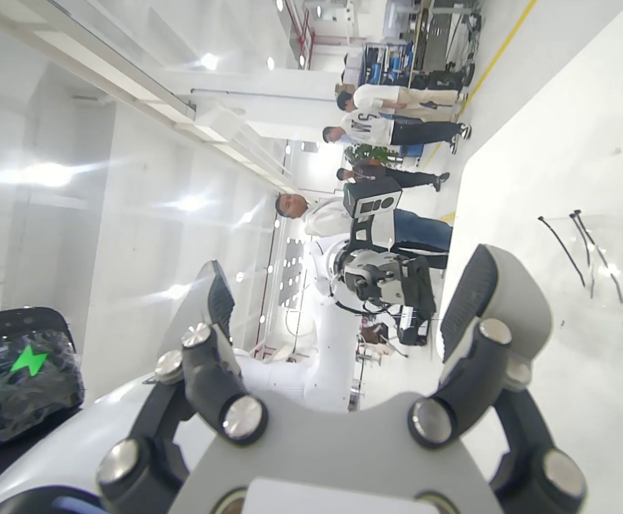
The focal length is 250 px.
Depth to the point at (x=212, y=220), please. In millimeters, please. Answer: 7765
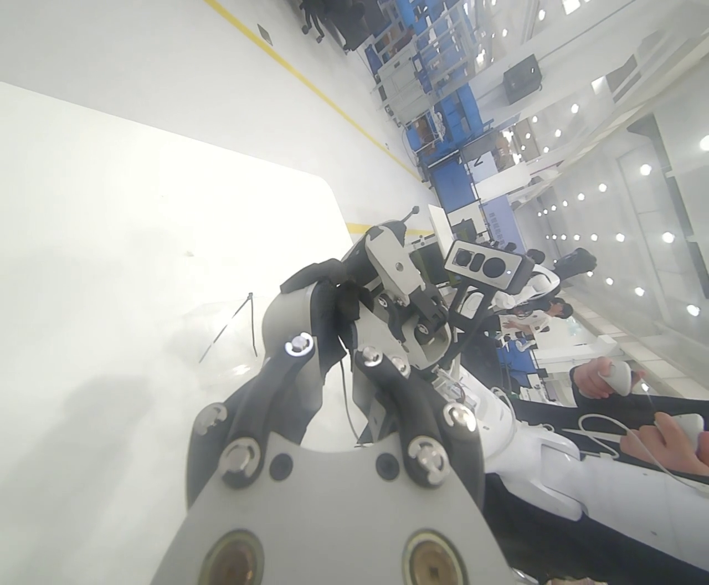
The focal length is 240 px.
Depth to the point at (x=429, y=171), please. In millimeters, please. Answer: 5963
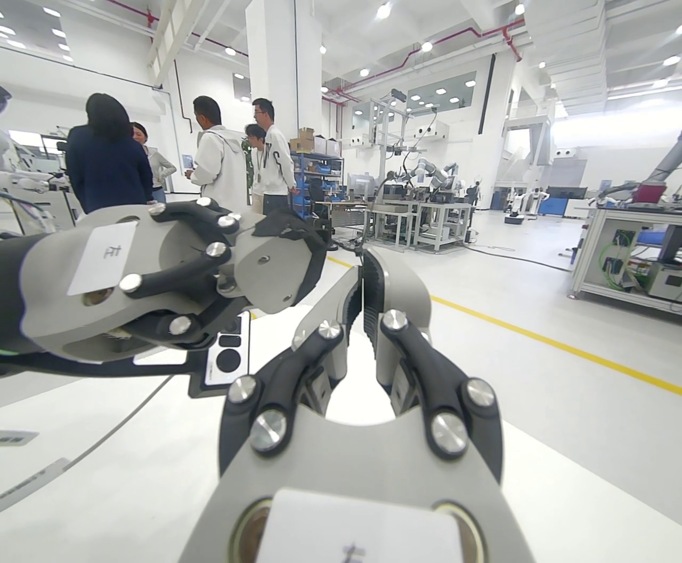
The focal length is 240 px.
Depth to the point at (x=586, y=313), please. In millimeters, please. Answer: 2216
